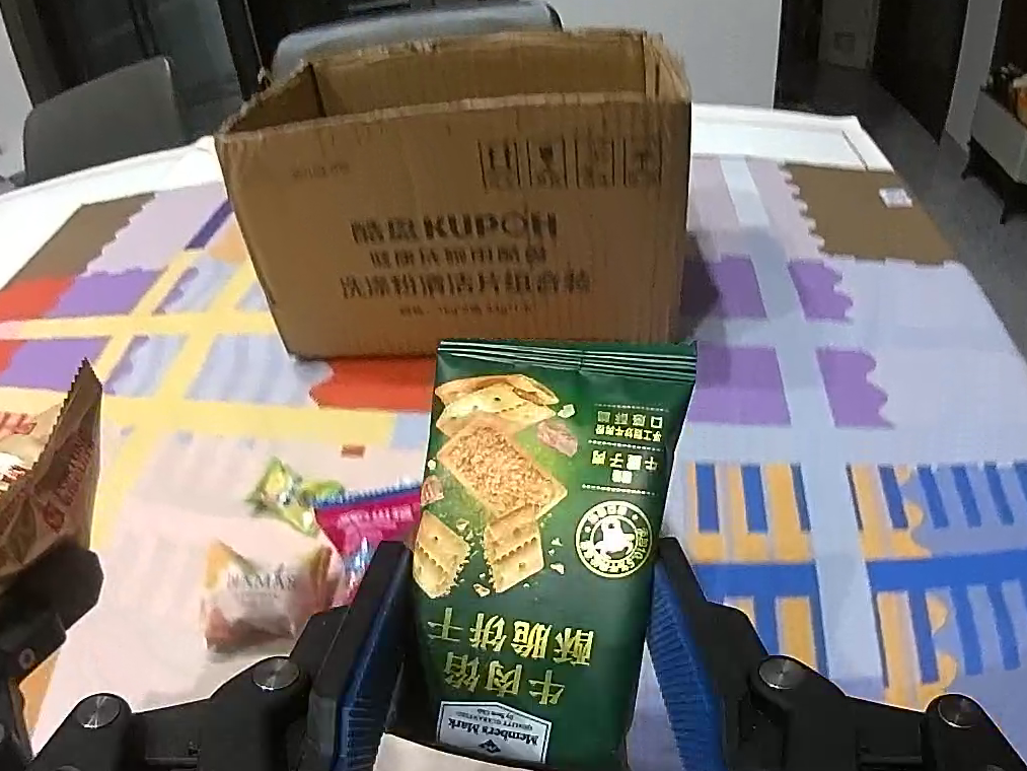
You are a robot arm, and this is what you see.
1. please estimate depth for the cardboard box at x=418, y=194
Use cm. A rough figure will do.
Roughly 28 cm.
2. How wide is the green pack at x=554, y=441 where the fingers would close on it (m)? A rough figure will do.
Roughly 0.04 m.
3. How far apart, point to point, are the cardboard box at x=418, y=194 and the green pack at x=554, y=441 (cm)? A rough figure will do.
Roughly 21 cm.
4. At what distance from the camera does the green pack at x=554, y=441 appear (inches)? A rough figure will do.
Roughly 4 in.
